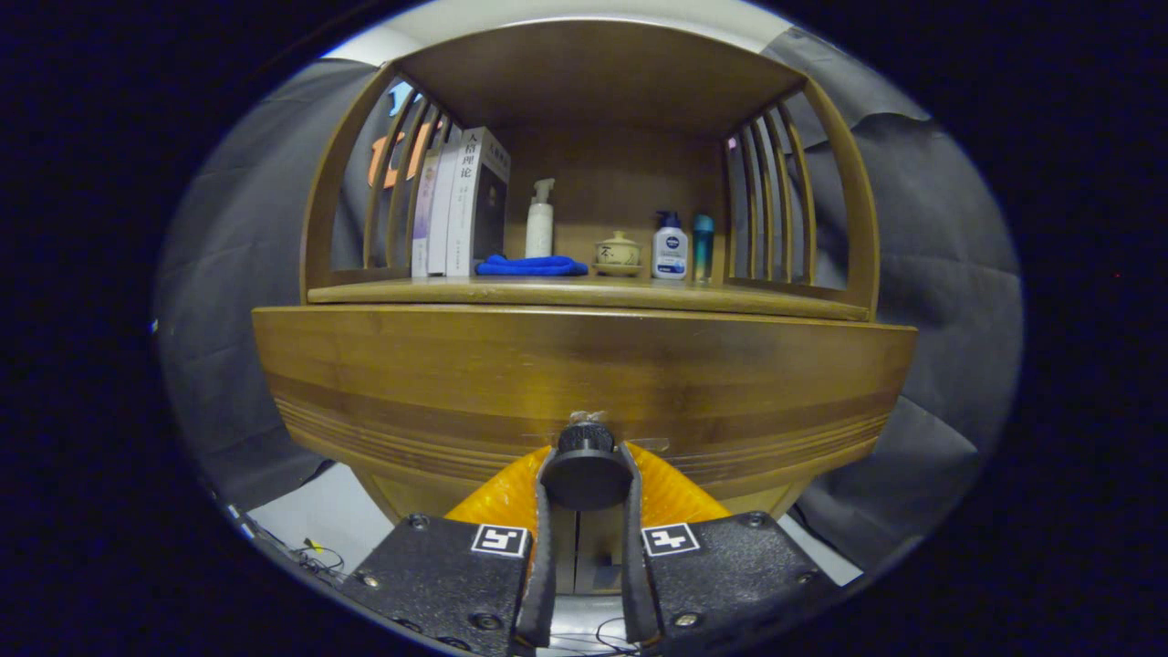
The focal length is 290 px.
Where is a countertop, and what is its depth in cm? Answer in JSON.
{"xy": [584, 294], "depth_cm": 15.0}
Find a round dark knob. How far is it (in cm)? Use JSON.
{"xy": [584, 470], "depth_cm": 10.3}
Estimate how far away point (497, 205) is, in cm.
42.1
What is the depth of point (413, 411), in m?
0.157
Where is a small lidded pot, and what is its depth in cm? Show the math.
Location: (618, 252)
Endpoints: (595, 252), (640, 254)
Apparent size = √((640 − 595)² + (254 − 252)²) = 45 px
Real size ≈ 6.8 cm
Depth = focal length × real size / apparent size = 290 × 6.8 / 45 = 43.8 cm
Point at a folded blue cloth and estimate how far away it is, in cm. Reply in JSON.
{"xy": [531, 265], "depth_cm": 34.5}
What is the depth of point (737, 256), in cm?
48.6
